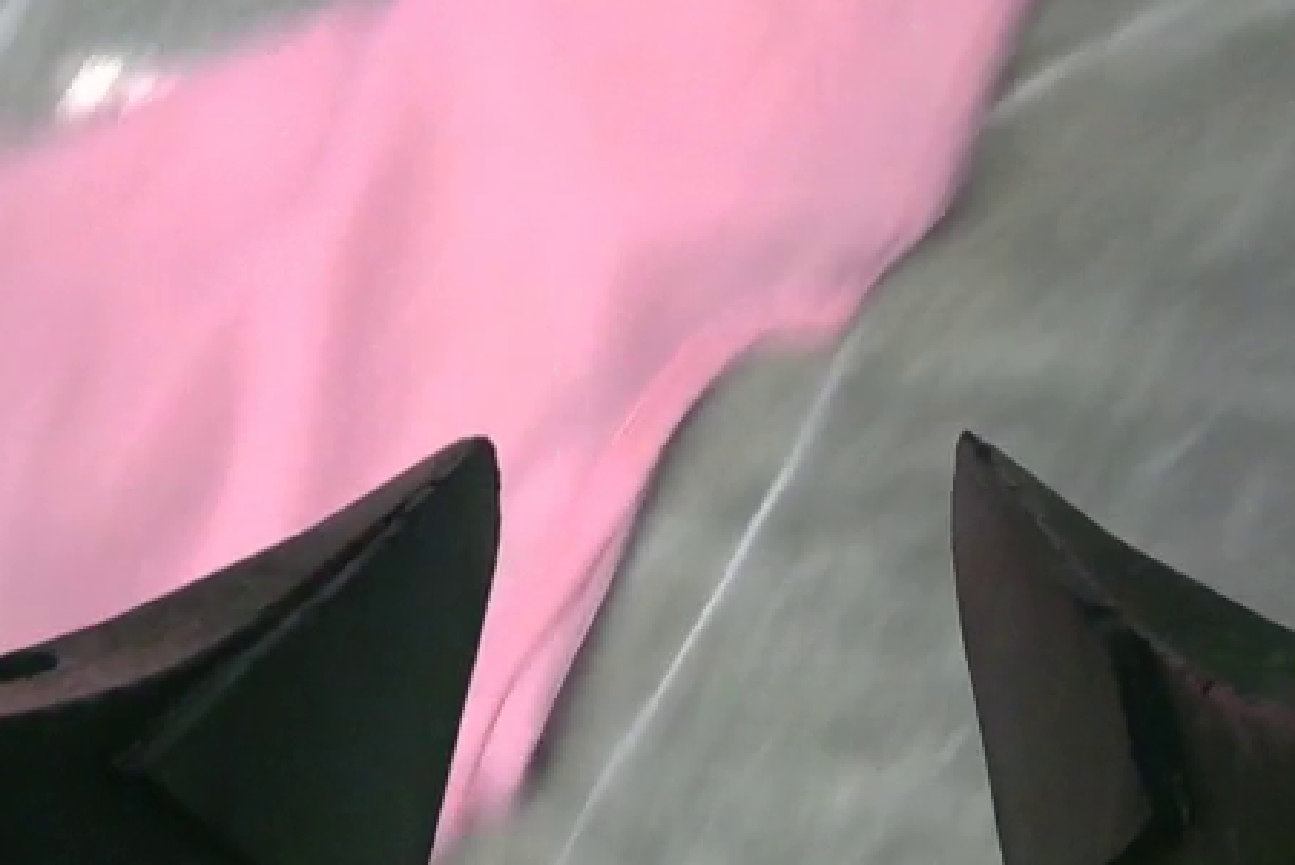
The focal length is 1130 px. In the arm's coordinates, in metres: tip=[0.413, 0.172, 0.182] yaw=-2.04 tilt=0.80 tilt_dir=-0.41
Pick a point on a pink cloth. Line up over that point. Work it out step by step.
Pink cloth: at (498, 202)
Going straight down, the gripper lands at: (785, 343)
Offset right in the image: about -0.080 m
Offset up in the image: about 0.038 m
Image right, in the arm's axes = (cos(yaw), sin(yaw)) = (cos(-2.04), sin(-2.04)) = (-0.452, -0.892)
Image up, in the arm's axes = (-sin(yaw), cos(yaw)) = (0.892, -0.452)
Move = offset right * image right + offset up * image up = -0.080 * (-0.452, -0.892) + 0.038 * (0.892, -0.452) = (0.070, 0.054) m
Goal = tip + move = (0.413, 0.172) + (0.070, 0.054) = (0.483, 0.226) m
Distance to move = sqrt(0.070^2 + 0.054^2) = 0.088 m
Lined up to begin with (within 0.02 m)? 0.088 >= 0.02, so no
